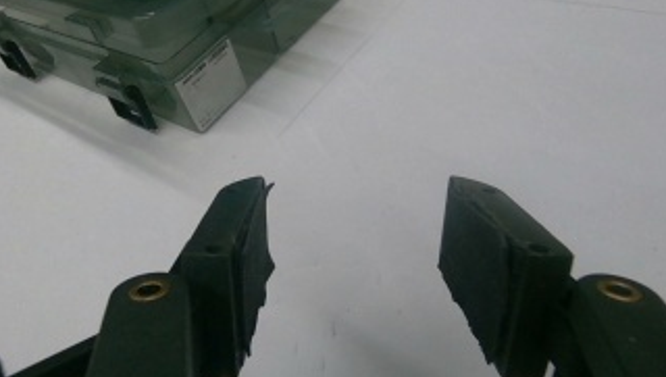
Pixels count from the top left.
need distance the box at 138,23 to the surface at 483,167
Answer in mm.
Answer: 142 mm
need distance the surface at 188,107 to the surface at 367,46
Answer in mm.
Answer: 96 mm
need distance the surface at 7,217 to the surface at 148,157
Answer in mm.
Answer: 70 mm
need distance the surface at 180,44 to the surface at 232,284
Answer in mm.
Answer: 143 mm
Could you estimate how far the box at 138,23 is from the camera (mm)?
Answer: 171 mm
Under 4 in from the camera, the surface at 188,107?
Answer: no
